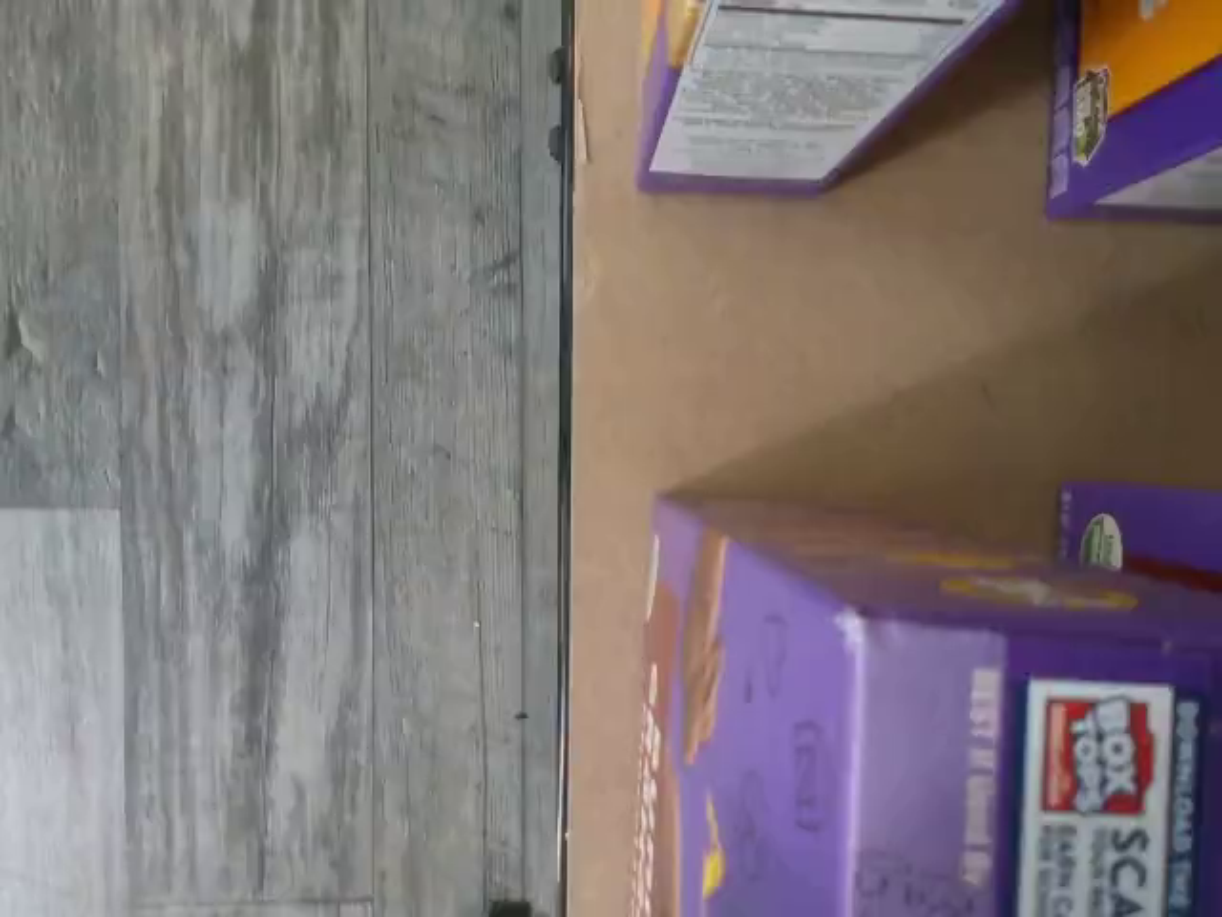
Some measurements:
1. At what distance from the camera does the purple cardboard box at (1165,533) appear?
25 centimetres.
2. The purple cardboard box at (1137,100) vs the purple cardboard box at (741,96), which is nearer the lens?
The purple cardboard box at (741,96).
